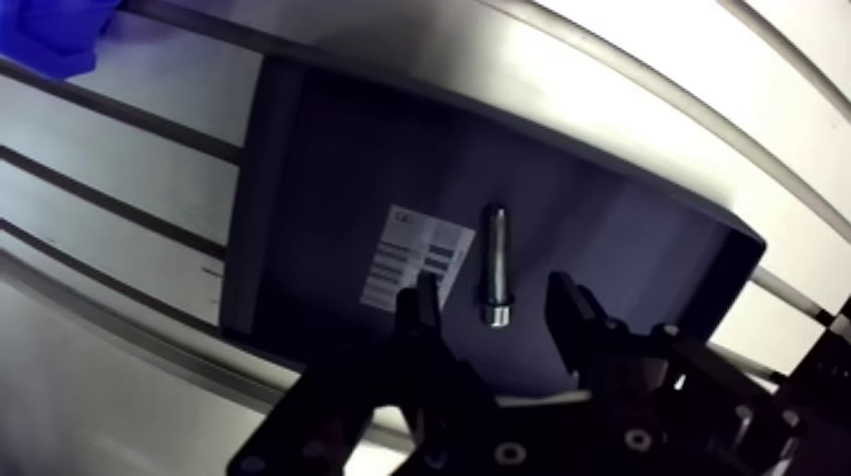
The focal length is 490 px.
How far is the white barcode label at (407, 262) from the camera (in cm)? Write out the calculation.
True span ≈ 3.6 cm
Opposite edges: (375, 252), (455, 278)
Span in the image = sqrt((455 - 375)^2 + (278 - 252)^2) = 84 px
Distance = focal length * true span / span in the image = 490 * 3.6 / 84 = 21.0 cm
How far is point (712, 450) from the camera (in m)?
0.08
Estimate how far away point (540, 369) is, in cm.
23.0
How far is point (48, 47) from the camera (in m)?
0.13
